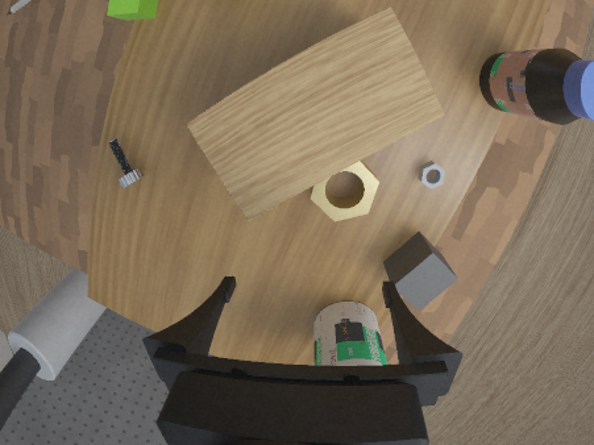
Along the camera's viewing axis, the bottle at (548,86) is 115 mm out.
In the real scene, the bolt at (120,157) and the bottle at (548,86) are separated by 269 mm, point to point.
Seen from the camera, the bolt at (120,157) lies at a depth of 208 mm.
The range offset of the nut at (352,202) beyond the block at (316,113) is 71 mm.
